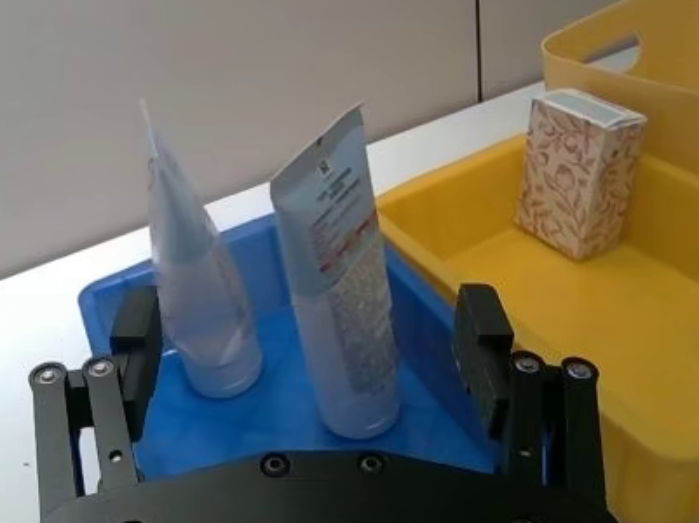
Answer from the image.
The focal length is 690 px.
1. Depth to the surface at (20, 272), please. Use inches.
Estimated at 20.8 in.
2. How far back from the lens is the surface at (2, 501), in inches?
Estimated at 14.2 in.
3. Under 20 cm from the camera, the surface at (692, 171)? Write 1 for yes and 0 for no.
0
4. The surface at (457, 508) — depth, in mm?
The depth is 119 mm.
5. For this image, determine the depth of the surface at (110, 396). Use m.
That's 0.148 m.
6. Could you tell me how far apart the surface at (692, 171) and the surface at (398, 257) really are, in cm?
It comes to 18.2 cm.
